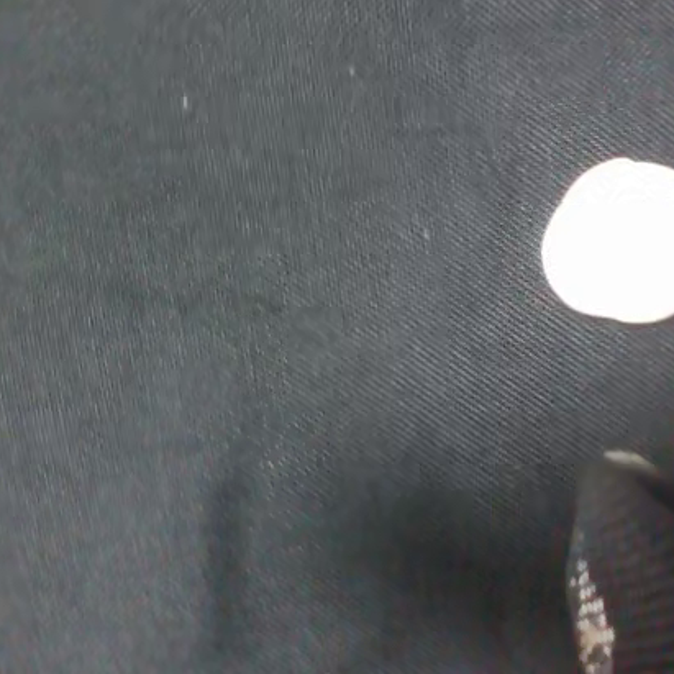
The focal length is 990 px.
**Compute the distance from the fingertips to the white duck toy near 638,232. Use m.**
Around 0.186 meters, I'd say.

